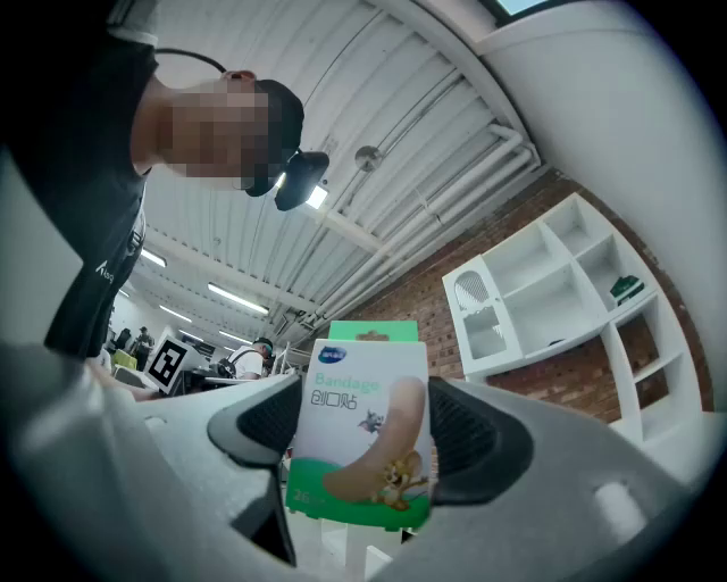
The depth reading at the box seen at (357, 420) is 7.8 cm.
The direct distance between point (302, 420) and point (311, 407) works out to 0.9 cm.
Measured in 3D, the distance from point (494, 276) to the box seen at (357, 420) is 136.6 cm.
